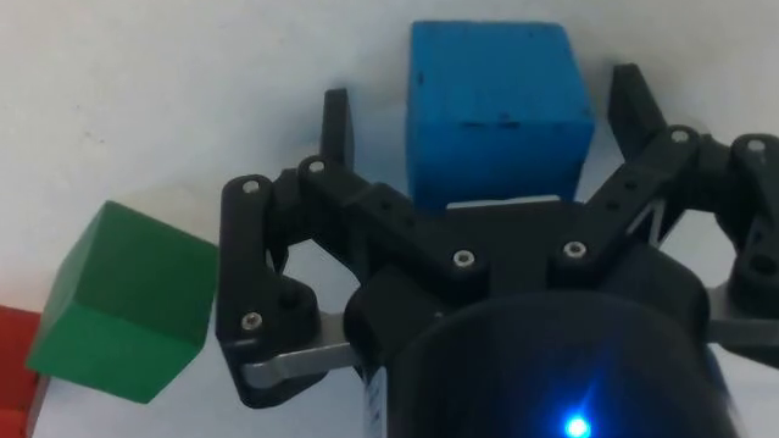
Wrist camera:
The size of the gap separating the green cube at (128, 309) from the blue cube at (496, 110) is 10.7 centimeters.
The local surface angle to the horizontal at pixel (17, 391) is 88 degrees.
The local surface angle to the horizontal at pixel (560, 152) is 5 degrees.
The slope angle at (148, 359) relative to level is 1 degree.
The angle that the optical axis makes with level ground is 44 degrees.
